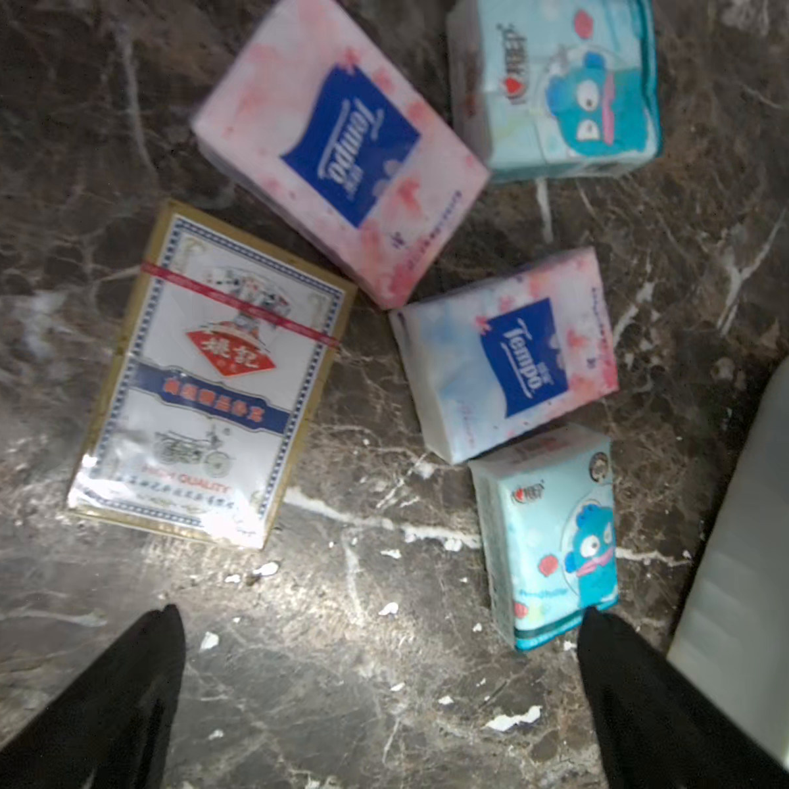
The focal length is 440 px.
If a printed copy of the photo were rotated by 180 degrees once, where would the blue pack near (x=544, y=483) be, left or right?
left
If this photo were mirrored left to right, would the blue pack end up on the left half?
yes
